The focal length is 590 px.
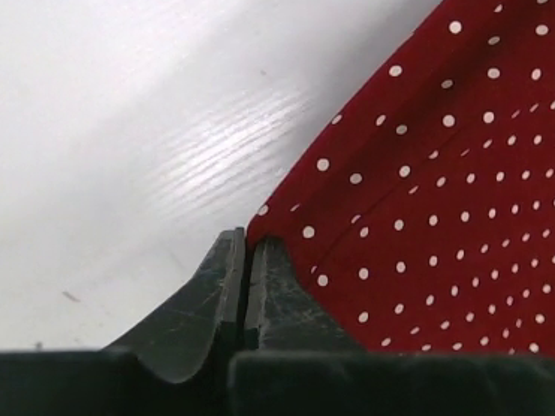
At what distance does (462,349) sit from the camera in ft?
0.77

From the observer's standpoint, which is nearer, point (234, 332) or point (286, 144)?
point (234, 332)

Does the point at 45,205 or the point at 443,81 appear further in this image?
the point at 45,205

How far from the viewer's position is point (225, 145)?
25.9 cm

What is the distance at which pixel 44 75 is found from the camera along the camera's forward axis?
0.26 m

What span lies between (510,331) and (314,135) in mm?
113

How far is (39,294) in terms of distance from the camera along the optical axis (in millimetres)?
281

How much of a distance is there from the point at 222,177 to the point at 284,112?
4.0cm

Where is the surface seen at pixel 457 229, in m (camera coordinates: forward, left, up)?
(0.225, -0.069, -0.008)

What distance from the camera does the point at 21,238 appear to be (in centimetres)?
27.7

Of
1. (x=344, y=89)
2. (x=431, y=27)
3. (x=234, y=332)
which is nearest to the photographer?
(x=234, y=332)

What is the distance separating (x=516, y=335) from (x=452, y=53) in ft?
0.38

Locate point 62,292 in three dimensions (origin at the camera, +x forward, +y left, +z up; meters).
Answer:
(0.280, 0.103, -0.040)

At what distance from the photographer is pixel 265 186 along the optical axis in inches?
10.24

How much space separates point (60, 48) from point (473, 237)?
194mm

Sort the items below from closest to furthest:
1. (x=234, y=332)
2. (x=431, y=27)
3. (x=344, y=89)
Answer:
(x=234, y=332) → (x=431, y=27) → (x=344, y=89)

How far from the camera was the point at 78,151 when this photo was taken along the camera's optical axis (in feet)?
0.87

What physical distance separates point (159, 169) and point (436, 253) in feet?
0.41

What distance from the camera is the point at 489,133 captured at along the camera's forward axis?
0.724 feet

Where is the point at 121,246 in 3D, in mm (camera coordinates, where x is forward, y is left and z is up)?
(272, 72, -17)

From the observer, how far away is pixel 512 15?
0.21 metres

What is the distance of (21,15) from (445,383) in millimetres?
274
